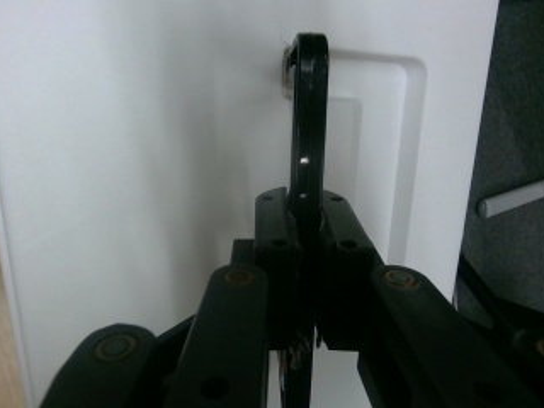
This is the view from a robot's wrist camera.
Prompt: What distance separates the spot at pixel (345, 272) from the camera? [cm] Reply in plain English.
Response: The estimated depth of the spot at pixel (345, 272) from the camera is 8 cm.

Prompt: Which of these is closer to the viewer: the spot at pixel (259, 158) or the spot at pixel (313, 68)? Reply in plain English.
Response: Of the spot at pixel (259, 158) and the spot at pixel (313, 68), the one in front from the camera's view is the spot at pixel (313, 68).

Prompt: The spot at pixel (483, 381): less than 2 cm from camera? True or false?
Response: false

